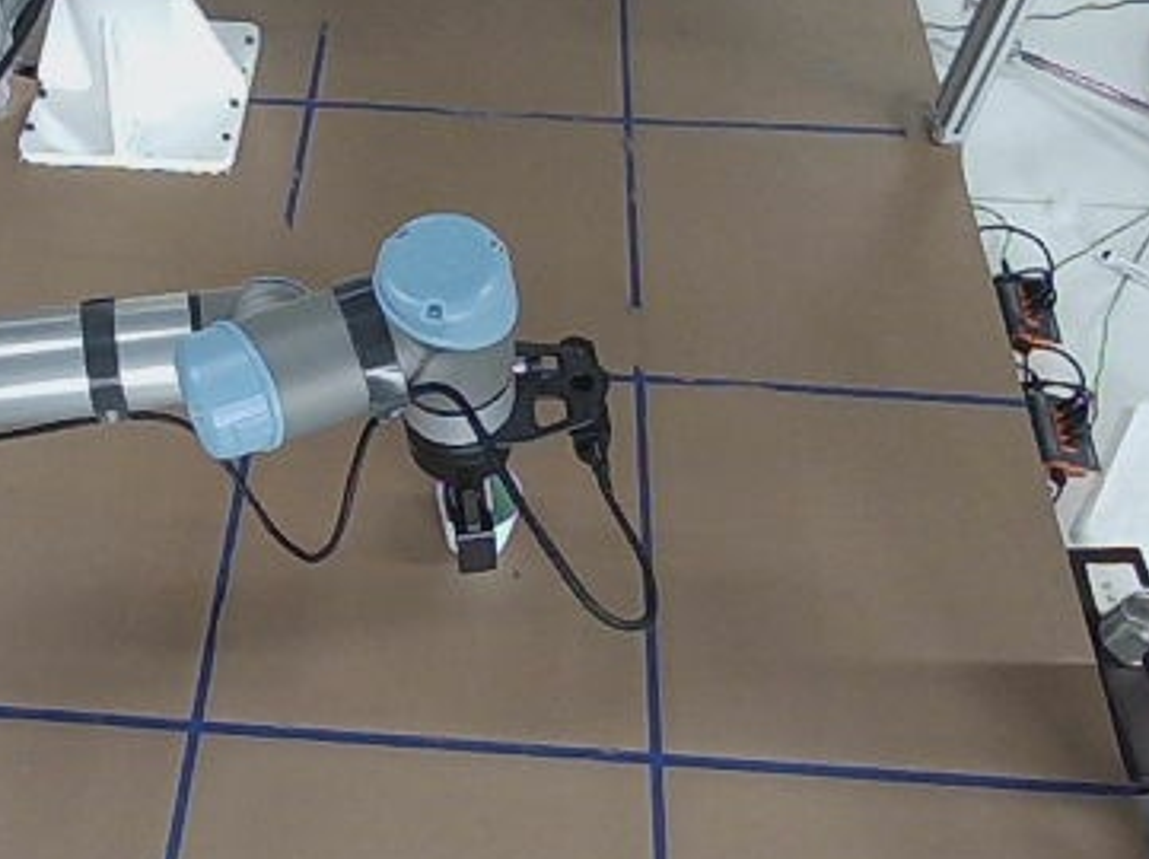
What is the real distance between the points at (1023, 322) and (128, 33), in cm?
108.5
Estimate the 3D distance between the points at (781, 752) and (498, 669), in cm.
25.2
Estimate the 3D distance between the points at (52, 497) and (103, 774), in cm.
28.4
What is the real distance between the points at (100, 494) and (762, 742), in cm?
65.8
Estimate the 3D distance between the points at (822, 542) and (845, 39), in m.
0.771
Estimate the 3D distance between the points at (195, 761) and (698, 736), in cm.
43.4
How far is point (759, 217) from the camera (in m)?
1.379
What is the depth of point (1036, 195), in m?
1.540
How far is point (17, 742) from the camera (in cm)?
101.6
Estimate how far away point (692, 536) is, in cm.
113.3
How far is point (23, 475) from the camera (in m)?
1.170
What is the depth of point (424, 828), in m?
0.976
